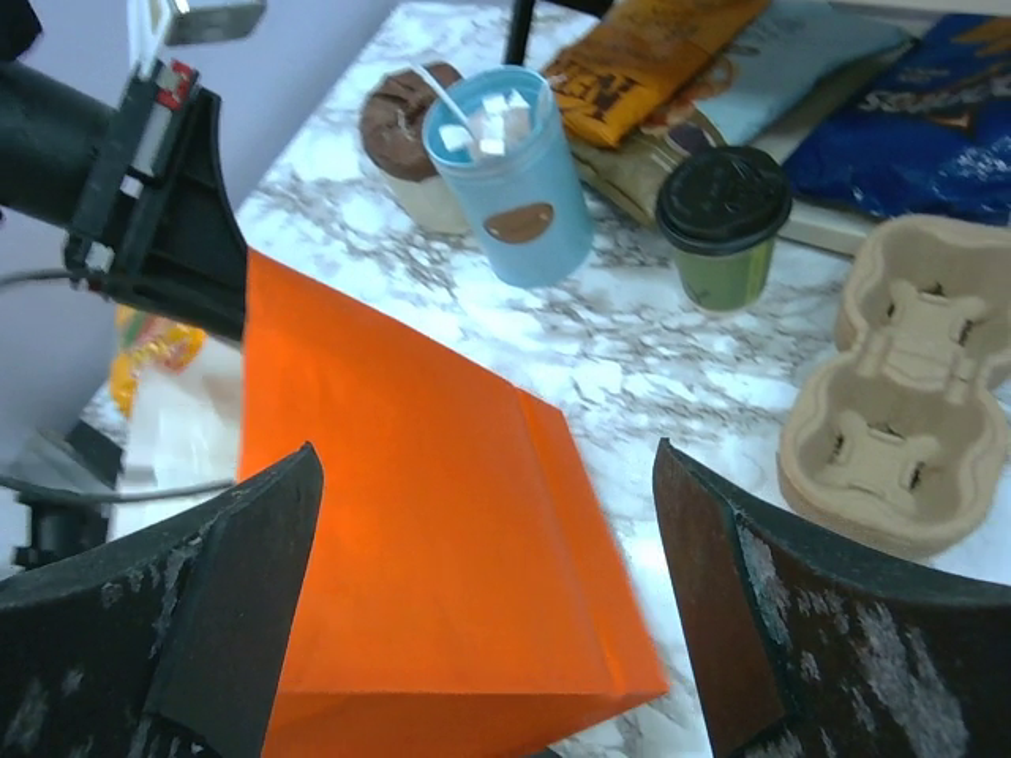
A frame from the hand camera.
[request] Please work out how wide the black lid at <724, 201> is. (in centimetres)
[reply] About 8.5 cm, judging by the image.
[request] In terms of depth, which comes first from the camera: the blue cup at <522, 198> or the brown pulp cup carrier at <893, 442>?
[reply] The brown pulp cup carrier is in front.
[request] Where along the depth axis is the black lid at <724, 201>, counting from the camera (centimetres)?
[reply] 41.4 cm, roughly.
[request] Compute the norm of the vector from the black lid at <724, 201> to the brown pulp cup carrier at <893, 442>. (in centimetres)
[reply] Roughly 18.7 cm in a straight line.
